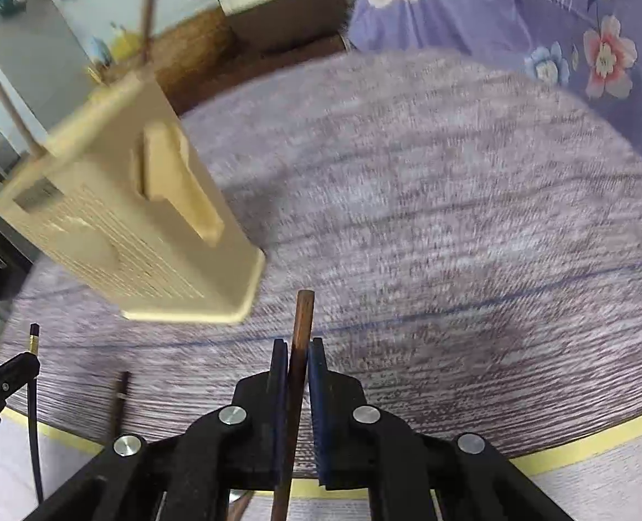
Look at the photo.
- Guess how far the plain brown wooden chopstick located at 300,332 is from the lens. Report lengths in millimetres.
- 129 mm
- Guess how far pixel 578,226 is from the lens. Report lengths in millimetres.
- 173 mm
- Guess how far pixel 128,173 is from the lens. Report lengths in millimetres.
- 130 mm
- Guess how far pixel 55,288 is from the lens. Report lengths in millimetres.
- 338 mm
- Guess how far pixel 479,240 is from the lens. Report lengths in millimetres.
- 197 mm
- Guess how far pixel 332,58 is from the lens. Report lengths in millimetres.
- 453 mm
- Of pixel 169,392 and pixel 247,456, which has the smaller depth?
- pixel 247,456
